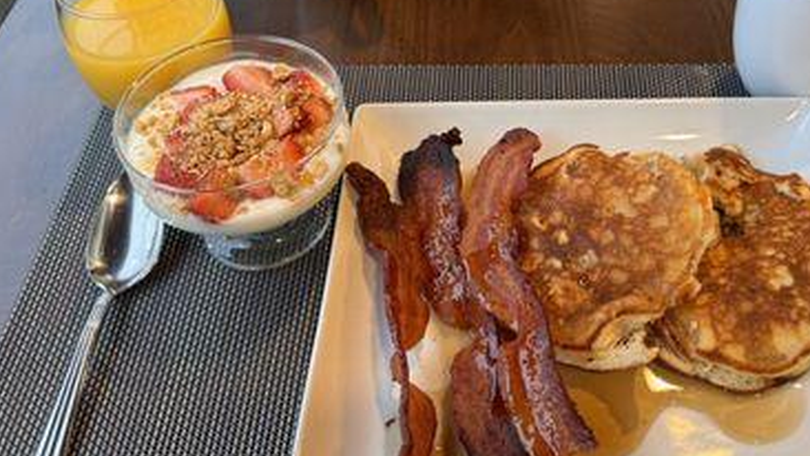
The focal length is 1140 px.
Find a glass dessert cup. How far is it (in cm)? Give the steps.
Pixel: (240, 198)
Edge pixels: (160, 63), (313, 246)
Span in pixels = sqrt((313 - 160)^2 + (246 - 63)^2) = 239 px
Physical span ≈ 10.4 cm
Distance = focal length * physical span / span in pixels = 1140 * 10.4 / 239 = 49.6 cm
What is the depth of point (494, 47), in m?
0.613
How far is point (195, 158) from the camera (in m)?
0.488
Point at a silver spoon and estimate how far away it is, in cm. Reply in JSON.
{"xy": [111, 273], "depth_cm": 50.2}
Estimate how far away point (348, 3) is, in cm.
64.6
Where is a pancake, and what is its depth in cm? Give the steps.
Pixel: (764, 280)
Edge pixels: (731, 388), (795, 175)
Span in pixels = sqrt((795 - 731)^2 + (388 - 175)^2) = 222 px
Physical span ≈ 9.1 cm
Distance = focal length * physical span / span in pixels = 1140 * 9.1 / 222 = 46.7 cm
